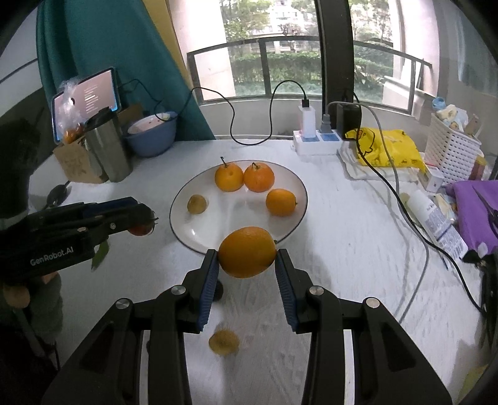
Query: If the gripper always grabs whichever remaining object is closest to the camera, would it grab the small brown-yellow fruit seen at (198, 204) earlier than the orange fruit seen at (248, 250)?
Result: no
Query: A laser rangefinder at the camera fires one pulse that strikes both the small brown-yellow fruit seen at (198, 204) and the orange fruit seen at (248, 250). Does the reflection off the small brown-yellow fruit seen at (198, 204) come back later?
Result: yes
